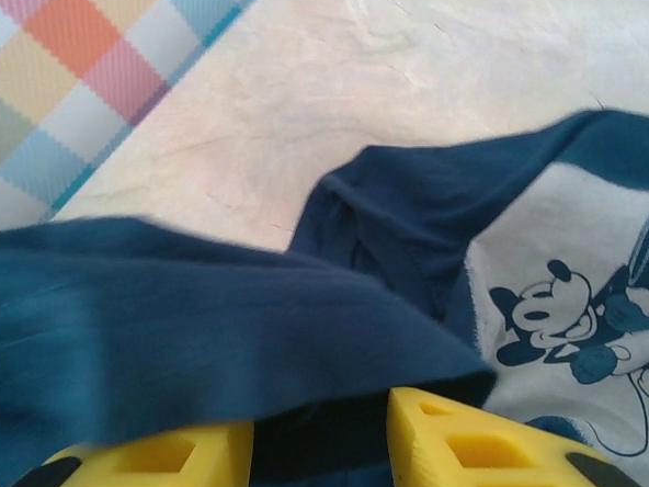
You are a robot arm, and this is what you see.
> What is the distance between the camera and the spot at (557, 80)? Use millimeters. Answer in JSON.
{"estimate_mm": 349}
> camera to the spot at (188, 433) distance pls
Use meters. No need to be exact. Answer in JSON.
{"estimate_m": 0.07}
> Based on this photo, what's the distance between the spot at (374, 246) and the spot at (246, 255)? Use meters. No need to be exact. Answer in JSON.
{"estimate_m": 0.23}
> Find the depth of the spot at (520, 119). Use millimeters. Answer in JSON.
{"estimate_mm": 346}
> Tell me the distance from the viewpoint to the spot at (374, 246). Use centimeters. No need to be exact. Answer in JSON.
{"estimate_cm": 32}
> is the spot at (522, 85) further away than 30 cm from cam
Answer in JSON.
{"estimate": true}
